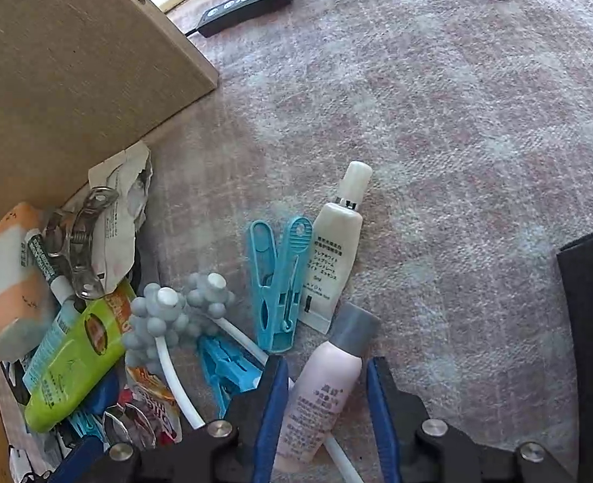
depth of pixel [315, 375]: 0.11 metres
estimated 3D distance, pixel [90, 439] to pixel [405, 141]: 0.24 metres
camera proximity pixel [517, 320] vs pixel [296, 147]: pixel [517, 320]
